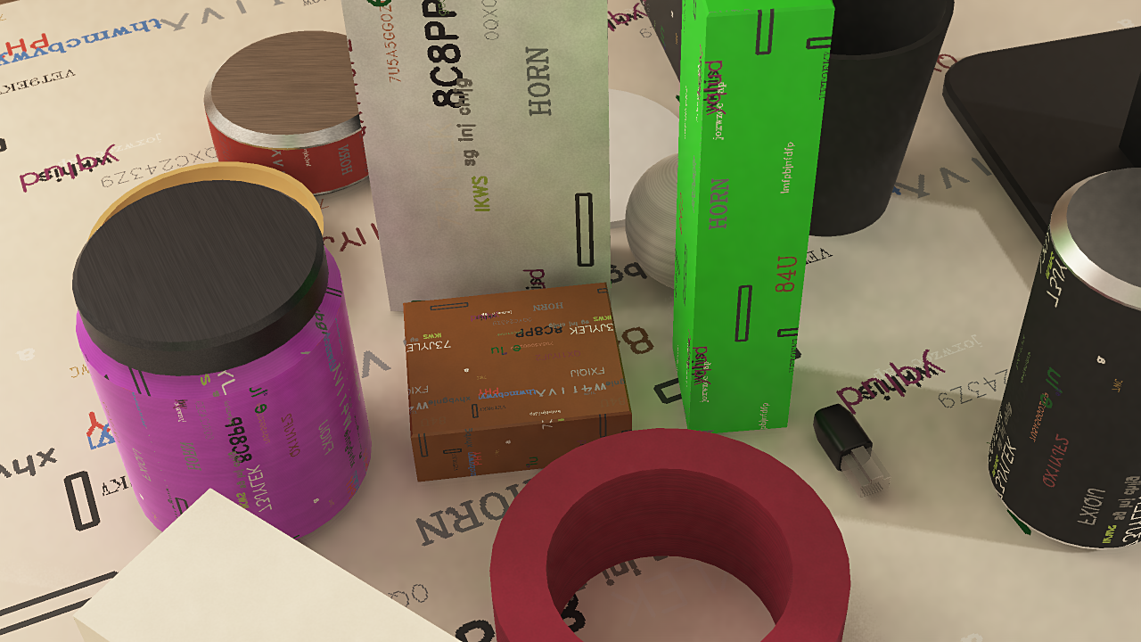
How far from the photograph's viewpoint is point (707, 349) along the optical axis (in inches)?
20.86

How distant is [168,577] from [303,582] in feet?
0.131

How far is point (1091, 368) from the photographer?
46.3 centimetres

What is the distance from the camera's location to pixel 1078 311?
1.493 ft

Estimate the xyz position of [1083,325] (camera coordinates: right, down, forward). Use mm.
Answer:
(155, 1, 456)

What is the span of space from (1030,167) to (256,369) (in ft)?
1.171

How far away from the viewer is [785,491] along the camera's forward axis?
483 millimetres

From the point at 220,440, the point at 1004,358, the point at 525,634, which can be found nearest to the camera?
the point at 525,634

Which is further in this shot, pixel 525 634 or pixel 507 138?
pixel 507 138

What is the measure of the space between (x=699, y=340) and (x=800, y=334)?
0.086 metres

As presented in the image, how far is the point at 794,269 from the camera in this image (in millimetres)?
506

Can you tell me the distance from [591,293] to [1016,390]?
0.537 feet

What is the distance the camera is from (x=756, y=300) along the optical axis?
1.688 feet

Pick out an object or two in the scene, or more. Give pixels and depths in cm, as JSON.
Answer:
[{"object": "plug", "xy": [850, 449], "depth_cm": 54.1}, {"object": "can", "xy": [291, 110], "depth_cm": 65.3}]

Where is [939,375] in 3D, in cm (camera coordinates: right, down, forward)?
(14.2, 2.1, 58.1)

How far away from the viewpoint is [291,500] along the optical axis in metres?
0.513

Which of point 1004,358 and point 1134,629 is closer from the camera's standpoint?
point 1134,629

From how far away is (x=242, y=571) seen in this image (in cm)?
43.9
